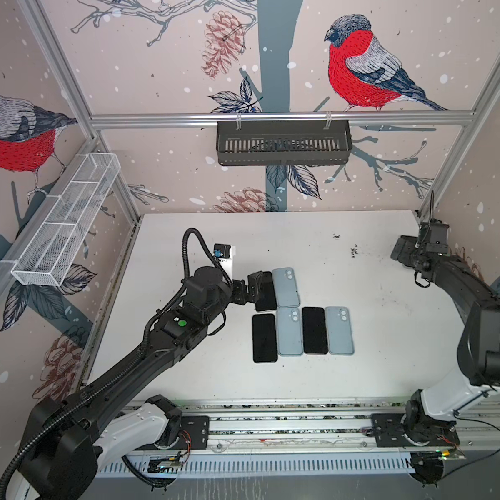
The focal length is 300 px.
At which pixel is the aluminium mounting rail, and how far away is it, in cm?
(281, 428), 76.4 cm
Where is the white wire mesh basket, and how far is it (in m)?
(45, 261), 0.712 m
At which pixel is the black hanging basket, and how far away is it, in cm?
(255, 143), 110.2 cm
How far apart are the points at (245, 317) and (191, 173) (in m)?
0.576
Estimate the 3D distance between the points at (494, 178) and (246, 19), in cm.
83.0
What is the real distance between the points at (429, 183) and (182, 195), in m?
0.983
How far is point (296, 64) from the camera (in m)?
0.879
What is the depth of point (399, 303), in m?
0.986
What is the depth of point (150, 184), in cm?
118.8
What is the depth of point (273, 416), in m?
0.783
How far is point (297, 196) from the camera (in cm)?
124.7
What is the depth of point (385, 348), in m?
0.883
